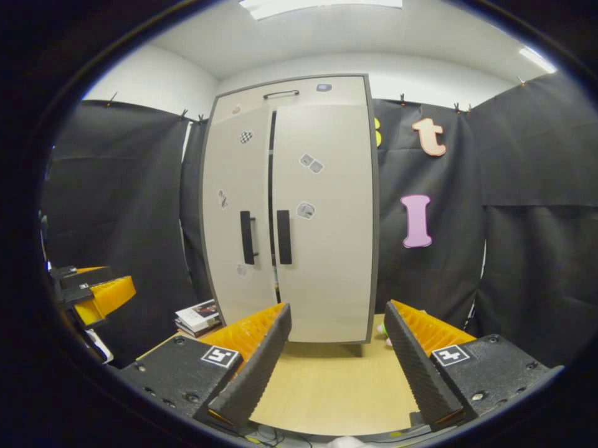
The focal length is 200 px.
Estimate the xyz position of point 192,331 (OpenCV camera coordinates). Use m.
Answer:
(-0.450, 0.468, 0.592)

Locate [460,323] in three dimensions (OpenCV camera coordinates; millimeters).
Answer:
(1031, 764, 832)

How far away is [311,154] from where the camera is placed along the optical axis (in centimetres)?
45.8

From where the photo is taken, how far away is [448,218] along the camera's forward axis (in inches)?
33.31

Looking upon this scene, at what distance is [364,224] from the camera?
0.464 metres

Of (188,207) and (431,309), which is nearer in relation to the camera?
(431,309)

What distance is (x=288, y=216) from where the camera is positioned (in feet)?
1.503

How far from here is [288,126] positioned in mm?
460

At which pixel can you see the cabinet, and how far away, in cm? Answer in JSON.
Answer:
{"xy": [319, 205], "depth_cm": 46.7}

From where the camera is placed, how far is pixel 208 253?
0.568 metres

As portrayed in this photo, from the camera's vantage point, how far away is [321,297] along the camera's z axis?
49.1 centimetres

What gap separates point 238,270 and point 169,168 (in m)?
0.996

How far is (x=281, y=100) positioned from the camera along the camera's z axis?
49.6cm

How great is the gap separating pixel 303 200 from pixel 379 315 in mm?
838

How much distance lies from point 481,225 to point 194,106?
2.160m

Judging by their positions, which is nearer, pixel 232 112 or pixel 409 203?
pixel 232 112

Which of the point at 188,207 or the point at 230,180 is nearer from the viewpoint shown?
the point at 230,180

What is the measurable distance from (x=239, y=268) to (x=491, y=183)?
1.239 metres
